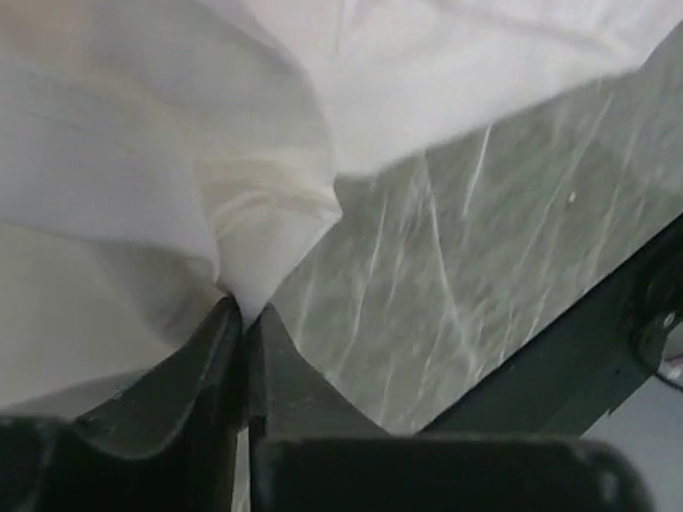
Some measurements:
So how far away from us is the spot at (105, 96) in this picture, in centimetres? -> 13.2 centimetres, roughly.
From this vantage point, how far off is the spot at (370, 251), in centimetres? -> 24.0 centimetres from the camera.
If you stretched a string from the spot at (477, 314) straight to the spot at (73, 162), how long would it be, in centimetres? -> Around 21.9 centimetres, point to point.
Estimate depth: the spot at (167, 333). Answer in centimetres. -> I'd estimate 16.2 centimetres.
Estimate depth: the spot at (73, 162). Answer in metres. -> It's about 0.129 metres away.
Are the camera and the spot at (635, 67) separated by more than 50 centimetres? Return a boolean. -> False
